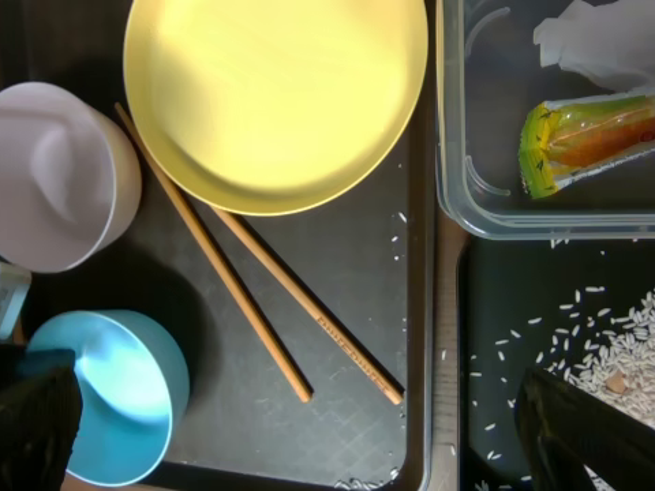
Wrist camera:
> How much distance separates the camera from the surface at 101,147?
302 mm
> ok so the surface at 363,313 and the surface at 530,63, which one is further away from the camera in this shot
The surface at 363,313
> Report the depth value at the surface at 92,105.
301 mm
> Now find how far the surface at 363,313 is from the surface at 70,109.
237 mm
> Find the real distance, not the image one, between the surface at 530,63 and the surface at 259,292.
206 mm
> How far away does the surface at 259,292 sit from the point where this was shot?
294 mm
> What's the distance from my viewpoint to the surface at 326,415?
296 mm
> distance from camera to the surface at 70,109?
283 mm
